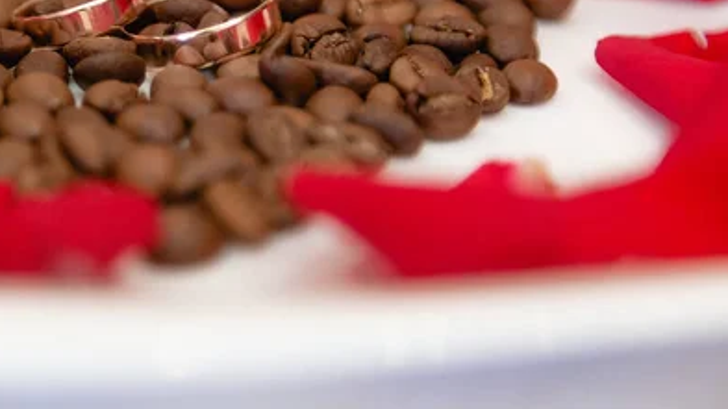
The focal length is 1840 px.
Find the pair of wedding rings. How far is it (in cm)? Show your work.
Position in the image: (141, 13)
Opposite edges: (13, 12), (280, 23)
Size in pixels = √((280 - 13)² + (23 - 12)²) = 267 px
Real size ≈ 3.9 cm
Distance = focal length × real size / size in pixels = 1840 × 3.9 / 267 = 26.9 cm
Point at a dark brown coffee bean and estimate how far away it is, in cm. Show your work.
Position in the image: (451, 34)
Opposite edges: (410, 32), (486, 36)
Size in pixels = √((486 - 410)² + (36 - 32)²) = 76 px
Real size ≈ 1.1 cm
Distance = focal length × real size / size in pixels = 1840 × 1.1 / 76 = 26.6 cm
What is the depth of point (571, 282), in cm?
20.9
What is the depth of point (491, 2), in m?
0.274
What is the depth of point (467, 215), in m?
0.209
